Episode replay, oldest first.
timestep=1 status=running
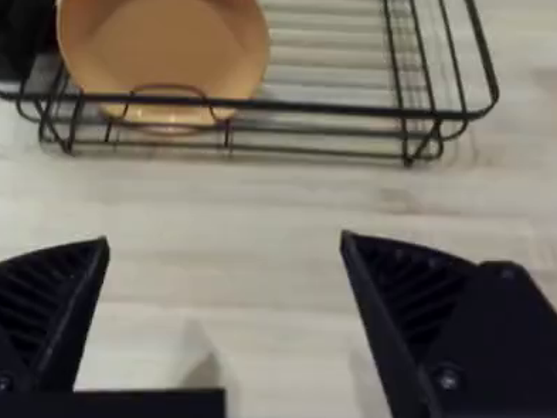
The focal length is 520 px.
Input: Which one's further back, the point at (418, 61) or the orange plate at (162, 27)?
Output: The point at (418, 61)
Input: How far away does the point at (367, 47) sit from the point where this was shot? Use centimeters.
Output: Approximately 56.9 centimeters
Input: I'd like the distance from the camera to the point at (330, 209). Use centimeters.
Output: Approximately 46.8 centimeters
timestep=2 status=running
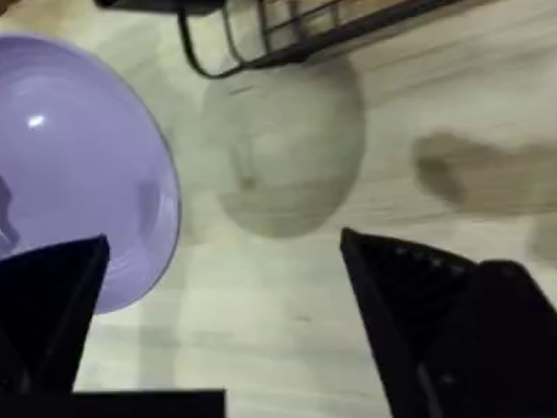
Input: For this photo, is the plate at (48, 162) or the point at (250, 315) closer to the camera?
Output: The plate at (48, 162)
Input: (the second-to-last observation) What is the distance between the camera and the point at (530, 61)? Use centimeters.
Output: Approximately 57.2 centimeters
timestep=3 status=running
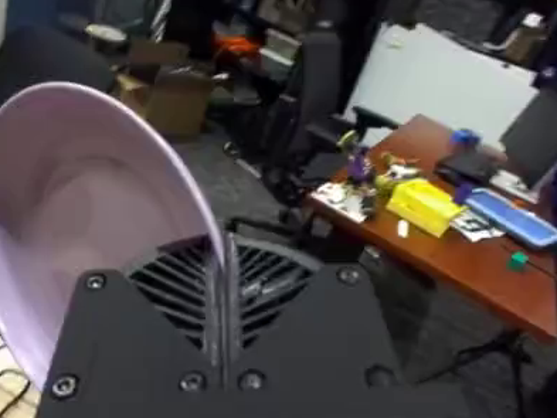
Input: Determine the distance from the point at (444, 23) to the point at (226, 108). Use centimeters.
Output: Approximately 143.3 centimeters
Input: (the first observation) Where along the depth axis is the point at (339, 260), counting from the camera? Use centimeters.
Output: Approximately 44.5 centimeters
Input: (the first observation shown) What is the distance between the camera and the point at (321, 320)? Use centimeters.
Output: Approximately 42.0 centimeters
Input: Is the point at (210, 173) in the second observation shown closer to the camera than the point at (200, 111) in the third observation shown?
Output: Yes
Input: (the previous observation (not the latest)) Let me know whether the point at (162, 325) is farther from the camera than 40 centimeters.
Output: Yes
